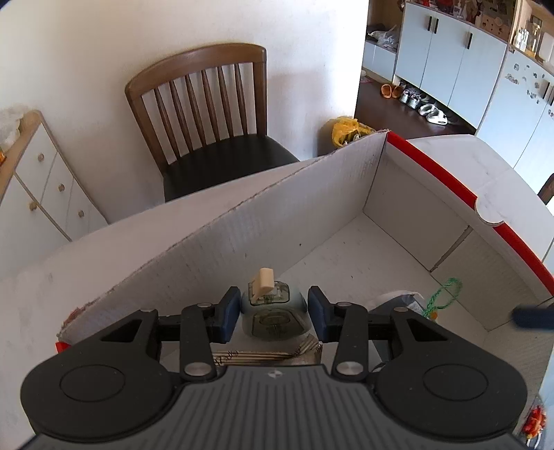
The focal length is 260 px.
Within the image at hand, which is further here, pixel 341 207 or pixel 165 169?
pixel 165 169

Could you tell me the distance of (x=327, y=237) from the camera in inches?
9.77

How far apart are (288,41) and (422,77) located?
169.8 centimetres

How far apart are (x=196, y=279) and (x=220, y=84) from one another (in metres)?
0.798

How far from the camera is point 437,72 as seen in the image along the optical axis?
154.1 cm

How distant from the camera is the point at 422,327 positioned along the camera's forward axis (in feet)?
0.249

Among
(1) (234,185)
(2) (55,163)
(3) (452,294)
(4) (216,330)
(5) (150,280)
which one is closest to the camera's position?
(4) (216,330)

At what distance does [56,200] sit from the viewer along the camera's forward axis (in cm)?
58.3

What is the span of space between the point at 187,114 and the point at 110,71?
0.317 m

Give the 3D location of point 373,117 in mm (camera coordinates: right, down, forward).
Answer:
(798, -900, 1832)

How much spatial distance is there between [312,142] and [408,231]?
3.571 feet

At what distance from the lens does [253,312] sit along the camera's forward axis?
4.94 inches

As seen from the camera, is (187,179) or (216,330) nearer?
(216,330)

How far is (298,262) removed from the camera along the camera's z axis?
0.241 metres

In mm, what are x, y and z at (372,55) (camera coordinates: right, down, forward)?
(1013, -1801, 2087)

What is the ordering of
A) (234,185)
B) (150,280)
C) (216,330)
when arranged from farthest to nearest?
(234,185) → (150,280) → (216,330)

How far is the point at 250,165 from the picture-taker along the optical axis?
2.663ft

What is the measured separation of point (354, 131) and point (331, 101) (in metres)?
0.177

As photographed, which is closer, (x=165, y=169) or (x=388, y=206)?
(x=388, y=206)

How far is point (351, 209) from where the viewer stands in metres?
0.246

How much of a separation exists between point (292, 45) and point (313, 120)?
0.391 metres

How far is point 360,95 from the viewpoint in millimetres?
2059

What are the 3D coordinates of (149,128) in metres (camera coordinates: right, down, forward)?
(-0.391, -0.320, 0.705)
